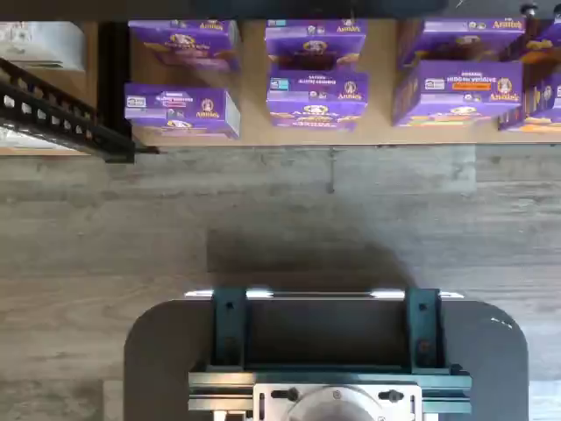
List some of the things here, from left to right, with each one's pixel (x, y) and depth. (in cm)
1. white box: [41, 45]; 79.6 cm
2. purple macaroni box: [166, 110]; 73.9 cm
3. purple macaroni box: [212, 44]; 78.4 cm
4. purple macaroni box: [302, 98]; 73.4 cm
5. purple macaroni box: [312, 45]; 76.4 cm
6. purple macaroni box: [429, 39]; 77.1 cm
7. purple macaroni box: [436, 92]; 72.4 cm
8. purple macaroni box: [540, 110]; 76.9 cm
9. purple macaroni box: [541, 42]; 75.3 cm

